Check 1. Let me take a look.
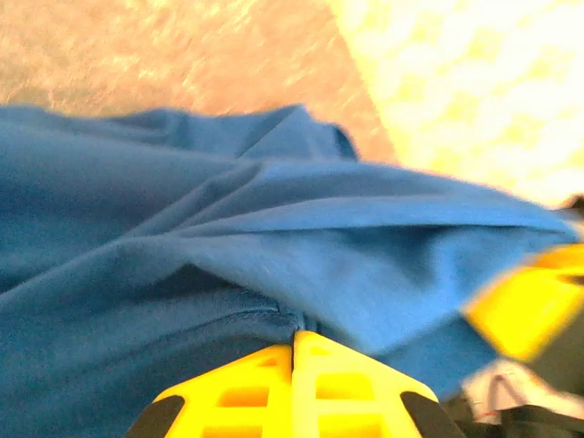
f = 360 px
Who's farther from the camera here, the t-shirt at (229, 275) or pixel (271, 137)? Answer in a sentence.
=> I'd go with pixel (271, 137).
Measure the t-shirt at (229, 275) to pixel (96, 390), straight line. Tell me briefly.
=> Approximately 0.087 meters.
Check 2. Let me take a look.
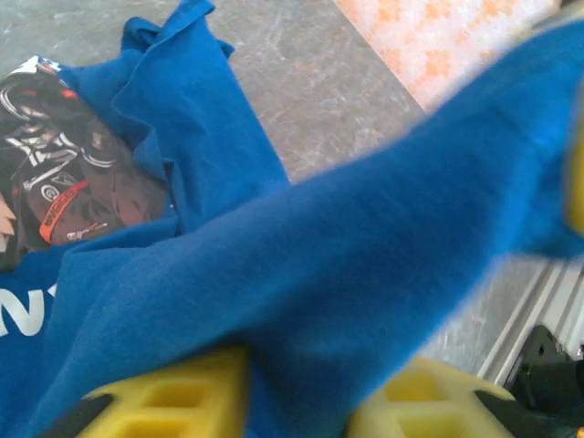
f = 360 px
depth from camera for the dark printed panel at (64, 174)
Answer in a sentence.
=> Its depth is about 0.245 meters.
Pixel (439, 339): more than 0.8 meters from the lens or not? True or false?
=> False
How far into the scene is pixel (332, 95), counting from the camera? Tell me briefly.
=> 0.508 meters.
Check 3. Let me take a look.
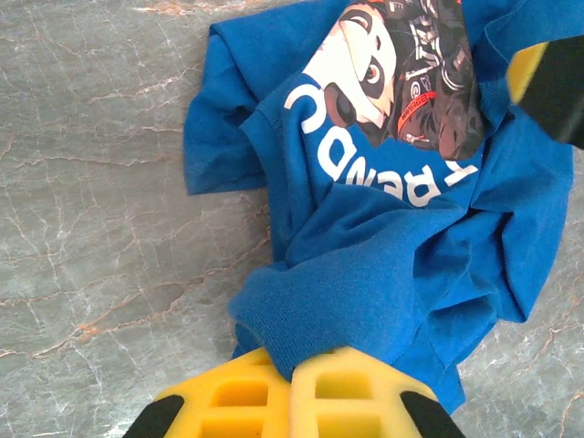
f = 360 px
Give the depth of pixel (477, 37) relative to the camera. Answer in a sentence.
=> I'd say 0.276 meters.
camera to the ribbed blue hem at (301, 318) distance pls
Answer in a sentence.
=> Its depth is about 0.085 meters.
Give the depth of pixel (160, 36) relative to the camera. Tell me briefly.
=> Looks like 0.232 meters.
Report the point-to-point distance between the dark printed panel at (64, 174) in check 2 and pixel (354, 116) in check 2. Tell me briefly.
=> 0.380 meters
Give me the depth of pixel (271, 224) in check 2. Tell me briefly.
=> Maybe 0.067 meters.
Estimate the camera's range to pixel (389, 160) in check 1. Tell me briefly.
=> About 0.558 meters from the camera.
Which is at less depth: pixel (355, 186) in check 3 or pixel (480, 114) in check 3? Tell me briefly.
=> pixel (355, 186) in check 3
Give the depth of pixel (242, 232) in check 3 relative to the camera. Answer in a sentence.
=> The depth is 0.238 meters.
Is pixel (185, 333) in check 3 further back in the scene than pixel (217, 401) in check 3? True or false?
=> True
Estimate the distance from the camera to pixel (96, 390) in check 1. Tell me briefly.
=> 0.142 meters or so.
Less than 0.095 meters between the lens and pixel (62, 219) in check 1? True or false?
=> False
